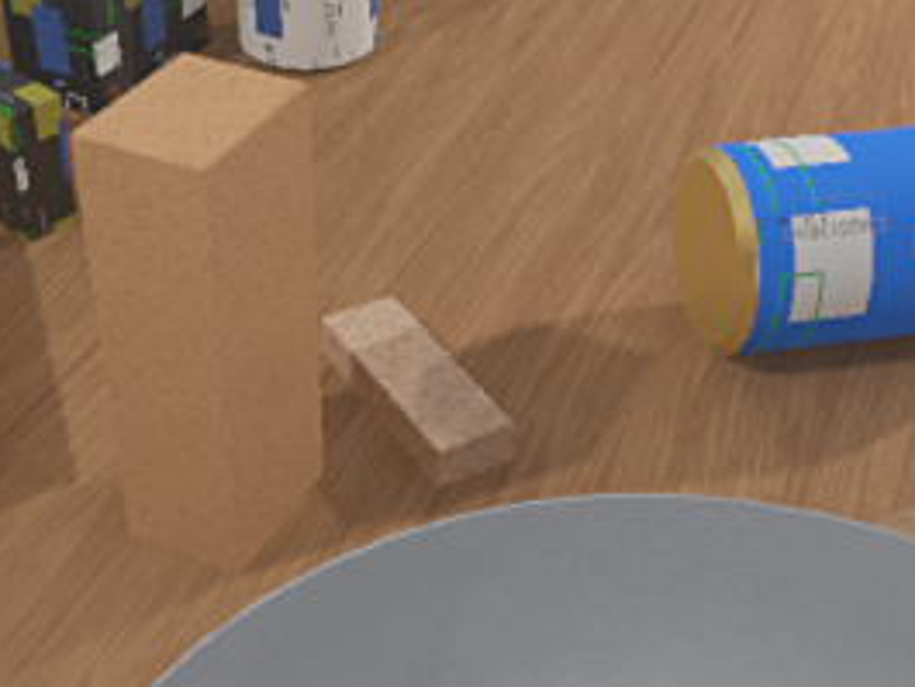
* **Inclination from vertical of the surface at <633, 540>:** 6 deg
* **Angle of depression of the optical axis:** 37 deg
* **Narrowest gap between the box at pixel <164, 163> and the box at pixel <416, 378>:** 1.1 inches
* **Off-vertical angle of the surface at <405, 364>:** 90 deg
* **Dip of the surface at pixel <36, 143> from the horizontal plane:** 90 deg
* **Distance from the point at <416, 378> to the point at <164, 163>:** 6.2 inches
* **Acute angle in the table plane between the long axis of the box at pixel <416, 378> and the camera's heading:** 32 deg
